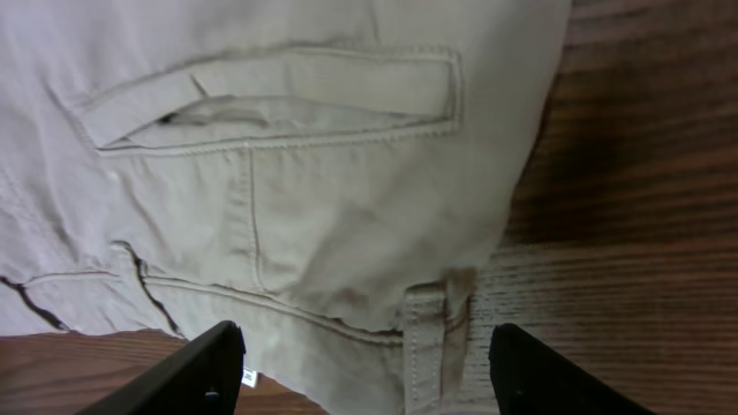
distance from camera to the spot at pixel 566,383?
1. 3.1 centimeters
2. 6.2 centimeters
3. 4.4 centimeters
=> 2. 6.2 centimeters
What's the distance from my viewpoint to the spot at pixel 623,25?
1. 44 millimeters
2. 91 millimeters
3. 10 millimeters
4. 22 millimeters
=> 2. 91 millimeters
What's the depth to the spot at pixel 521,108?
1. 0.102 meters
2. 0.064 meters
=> 1. 0.102 meters
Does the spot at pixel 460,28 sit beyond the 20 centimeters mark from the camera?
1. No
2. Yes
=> 1. No
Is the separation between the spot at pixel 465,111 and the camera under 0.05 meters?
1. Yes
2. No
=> 2. No
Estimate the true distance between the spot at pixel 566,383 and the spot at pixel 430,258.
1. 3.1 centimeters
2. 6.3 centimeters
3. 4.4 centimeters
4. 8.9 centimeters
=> 2. 6.3 centimeters
